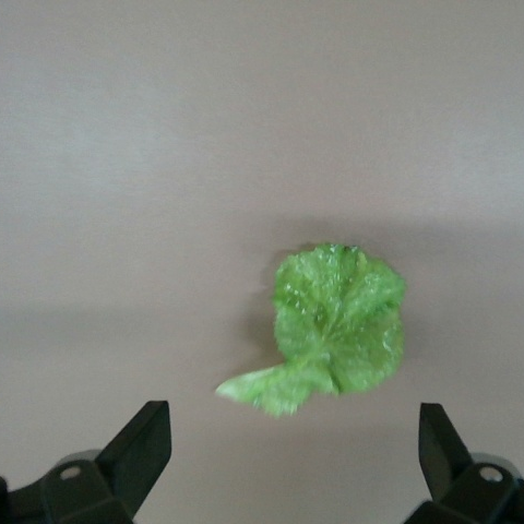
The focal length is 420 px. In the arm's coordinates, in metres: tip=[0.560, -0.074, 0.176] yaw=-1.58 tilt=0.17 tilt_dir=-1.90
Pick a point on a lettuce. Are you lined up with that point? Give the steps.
Lettuce: at (340, 329)
Spot straight below the gripper: (271, 313)
Error right in the image ≈ 0.053 m
Error up in the image ≈ -0.014 m
Image right, in the arm's axes = (cos(yaw), sin(yaw)) = (cos(-1.58), sin(-1.58)) = (-0.009, -1.000)
Image up, in the arm's axes = (-sin(yaw), cos(yaw)) = (1.000, -0.009)
Move = error right · image right + error up · image up = 0.053 · (-0.009, -1.000) + (-0.014) · (1.000, -0.009) = (-0.014, -0.053) m
New position = tip + move = (0.560, -0.074) + (-0.014, -0.053) = (0.546, -0.127) m
Length of the move = √((-0.014)² + (-0.053)²) = 0.055 m
Lined up (within 0.02 m)? 0.055 ≥ 0.02, so no
